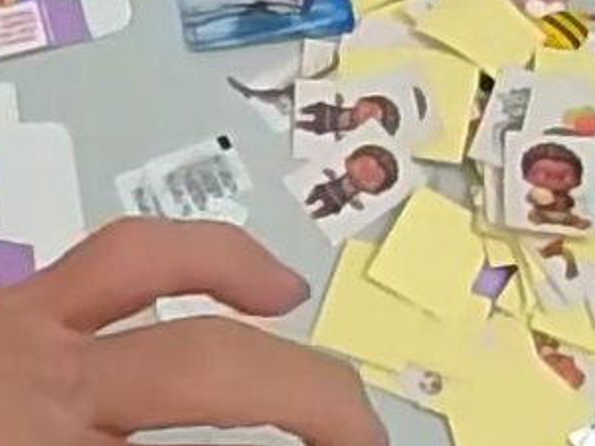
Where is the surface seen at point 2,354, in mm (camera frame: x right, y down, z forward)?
(-52, 23, 204)

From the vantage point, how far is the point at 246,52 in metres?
0.420

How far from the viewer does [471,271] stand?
1.269 ft

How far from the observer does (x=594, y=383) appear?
0.368m

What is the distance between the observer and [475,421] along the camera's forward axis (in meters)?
0.364

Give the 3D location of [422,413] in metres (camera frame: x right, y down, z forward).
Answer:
(0.038, 0.058, 0.366)

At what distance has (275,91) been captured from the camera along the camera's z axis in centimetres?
41.6

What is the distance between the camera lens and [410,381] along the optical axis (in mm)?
369

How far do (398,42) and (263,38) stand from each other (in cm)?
4.9

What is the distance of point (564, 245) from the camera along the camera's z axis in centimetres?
38.4

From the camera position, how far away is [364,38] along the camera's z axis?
16.64 inches

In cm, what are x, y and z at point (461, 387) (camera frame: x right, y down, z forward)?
(5.0, 5.0, 36.9)

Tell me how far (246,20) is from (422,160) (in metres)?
0.085

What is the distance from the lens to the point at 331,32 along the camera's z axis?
16.85 inches

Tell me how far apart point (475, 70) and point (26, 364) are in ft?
0.825
